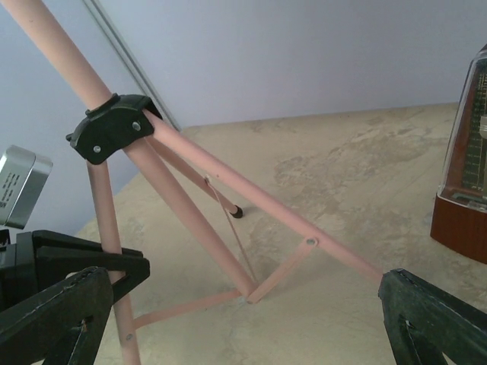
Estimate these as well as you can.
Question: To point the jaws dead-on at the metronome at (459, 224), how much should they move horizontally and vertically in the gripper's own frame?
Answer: 210 mm to the right, 95 mm down

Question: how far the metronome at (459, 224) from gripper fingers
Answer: ~290 mm

